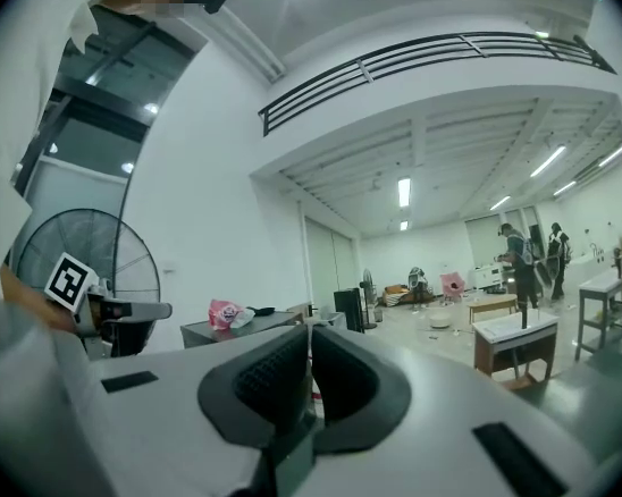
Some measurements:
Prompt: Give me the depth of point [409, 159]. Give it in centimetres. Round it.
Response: About 223 cm

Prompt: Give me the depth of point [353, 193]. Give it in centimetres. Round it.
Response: About 330 cm

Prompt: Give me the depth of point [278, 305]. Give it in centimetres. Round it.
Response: About 207 cm

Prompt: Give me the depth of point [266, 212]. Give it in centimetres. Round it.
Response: About 215 cm

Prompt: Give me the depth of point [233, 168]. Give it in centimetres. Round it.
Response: About 175 cm

